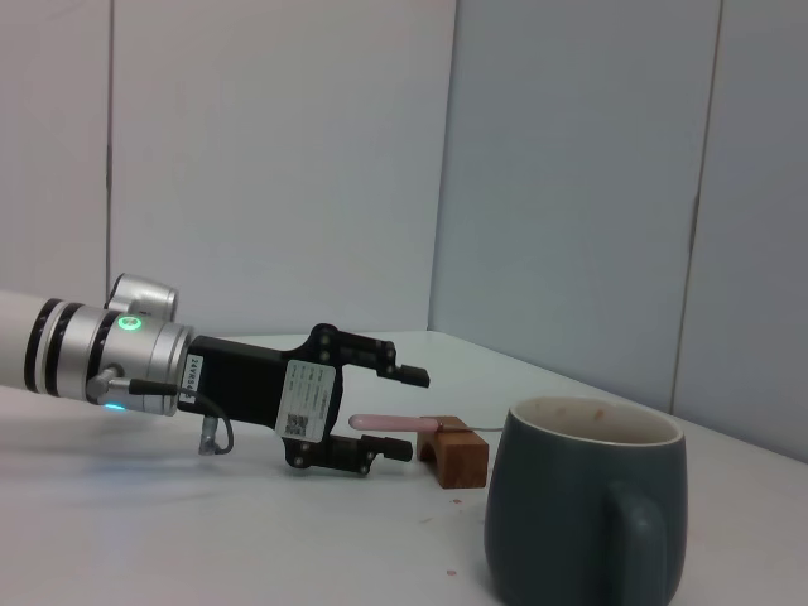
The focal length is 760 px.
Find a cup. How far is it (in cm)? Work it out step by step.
Position in the image: (587, 511)
Endpoints: (487, 501), (686, 501)
Span in the image = 686 - 487 = 199 px
Actual span: about 8.6 cm
Distance from the camera = focal length * actual span / span in the image = 760 * 8.6 / 199 = 32.8 cm
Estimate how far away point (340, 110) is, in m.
0.916
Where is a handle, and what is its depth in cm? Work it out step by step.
Position in the image: (640, 542)
Endpoints: (613, 545), (665, 544)
Span in the image = sqrt((665 - 613)^2 + (545 - 544)^2) = 52 px
Actual span: about 1.9 cm
Distance from the camera = focal length * actual span / span in the image = 760 * 1.9 / 52 = 27.8 cm
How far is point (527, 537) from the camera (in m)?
0.328
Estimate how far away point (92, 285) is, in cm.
83.1
